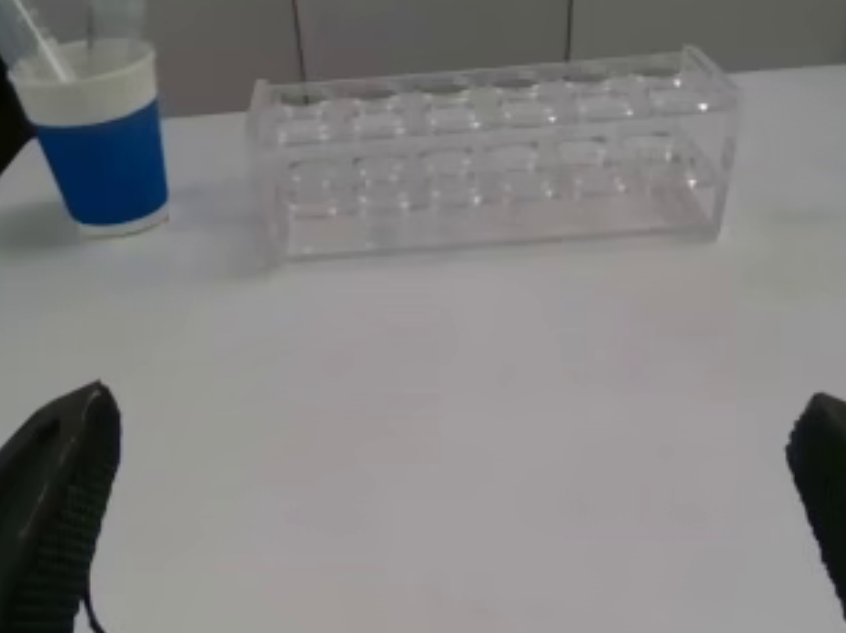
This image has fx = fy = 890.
The cup near (94, 113) appears at a camera distance of eighteen inches.
